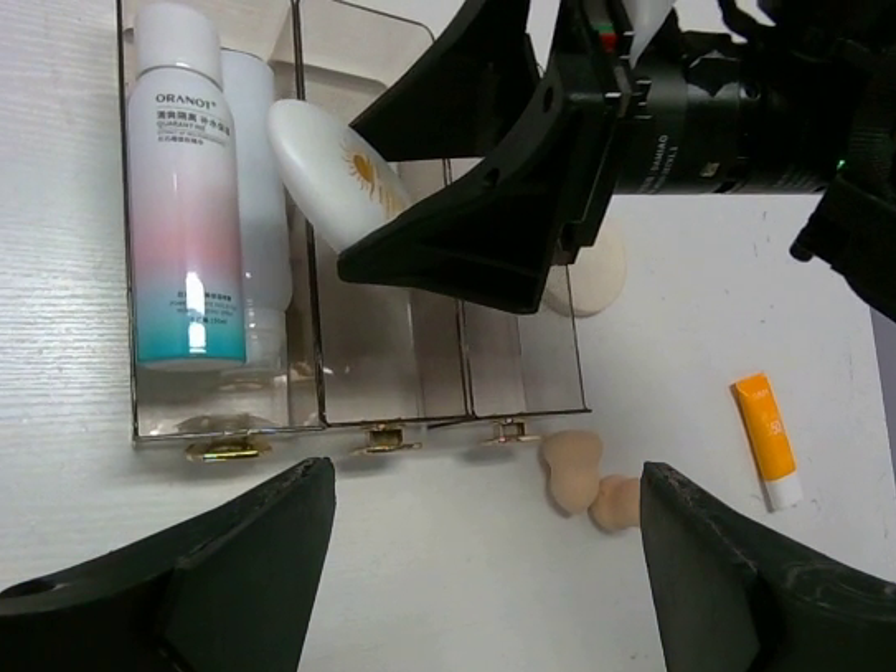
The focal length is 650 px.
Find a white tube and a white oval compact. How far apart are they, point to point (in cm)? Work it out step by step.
White tube: pixel (246, 75), depth ≈ 32.0 cm
White oval compact: pixel (339, 180), depth ≈ 24.0 cm
Difference across the image ≈ 10.6 cm
Depth difference = 32.0 - 24.0 = 8.0 cm
Distance = √(difference across the image² + depth difference²) = √(10.6² + 8.0²) = 13.3 cm
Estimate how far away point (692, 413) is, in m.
0.529
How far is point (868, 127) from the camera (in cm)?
21.7
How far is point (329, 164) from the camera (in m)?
0.238
